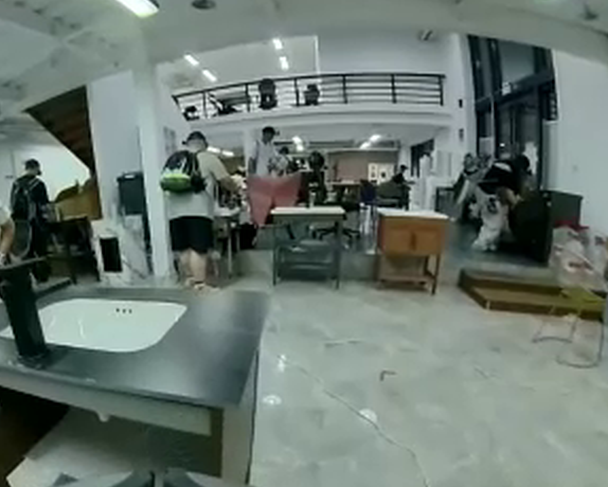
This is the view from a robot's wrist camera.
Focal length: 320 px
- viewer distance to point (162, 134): 3588 millimeters
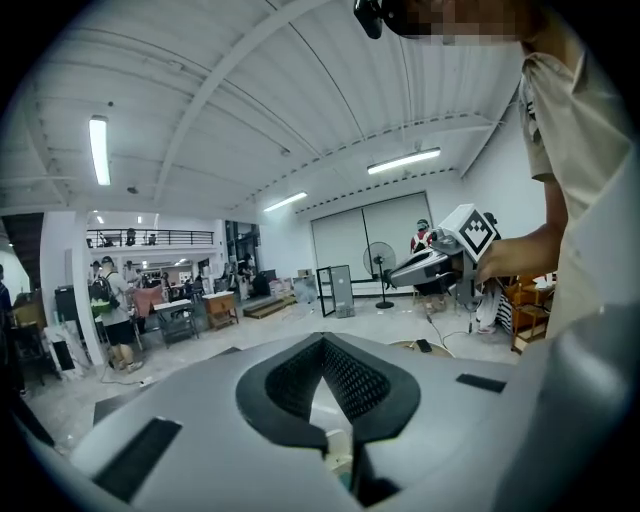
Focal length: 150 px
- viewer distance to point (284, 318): 3277 millimeters
